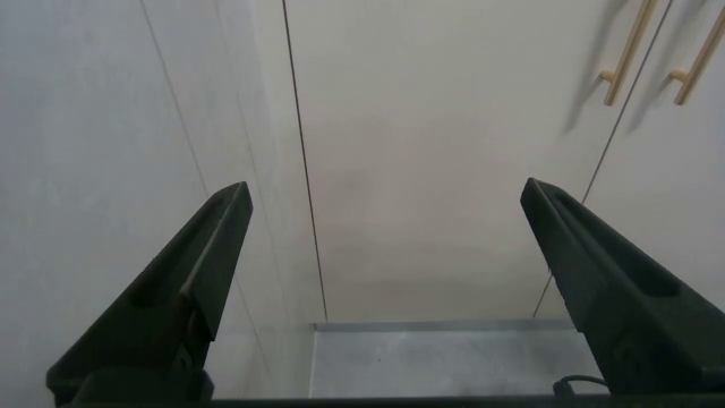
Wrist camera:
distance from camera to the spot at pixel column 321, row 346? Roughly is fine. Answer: 75 cm
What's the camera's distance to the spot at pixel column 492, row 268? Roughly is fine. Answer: 62 cm
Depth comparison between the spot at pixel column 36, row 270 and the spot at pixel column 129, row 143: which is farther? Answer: The spot at pixel column 129, row 143
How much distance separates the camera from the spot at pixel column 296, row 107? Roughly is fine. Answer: 43 cm
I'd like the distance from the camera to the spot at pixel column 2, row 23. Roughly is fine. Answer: 12 cm
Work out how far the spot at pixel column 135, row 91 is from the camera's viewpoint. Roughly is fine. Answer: 18 cm
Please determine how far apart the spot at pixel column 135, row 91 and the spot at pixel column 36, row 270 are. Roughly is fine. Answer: 9 cm
